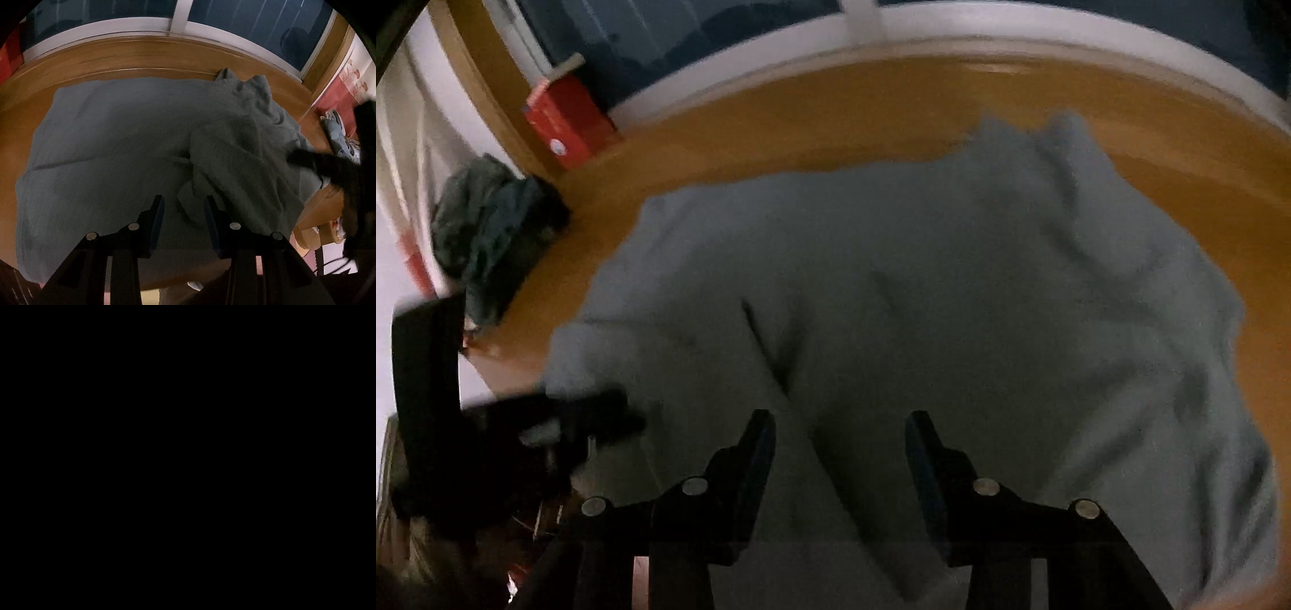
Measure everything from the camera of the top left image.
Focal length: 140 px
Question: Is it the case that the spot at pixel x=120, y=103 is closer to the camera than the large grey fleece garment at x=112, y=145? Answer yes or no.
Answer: No.

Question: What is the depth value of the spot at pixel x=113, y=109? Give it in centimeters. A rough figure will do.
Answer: About 20 centimeters.

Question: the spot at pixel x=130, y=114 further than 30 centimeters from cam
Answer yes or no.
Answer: No.

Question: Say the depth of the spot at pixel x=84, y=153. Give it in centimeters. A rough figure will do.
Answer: Around 16 centimeters.

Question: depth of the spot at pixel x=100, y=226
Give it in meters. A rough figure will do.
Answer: The spot at pixel x=100, y=226 sits about 0.13 meters away.

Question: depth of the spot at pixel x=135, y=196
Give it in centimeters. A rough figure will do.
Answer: 15 centimeters or so.

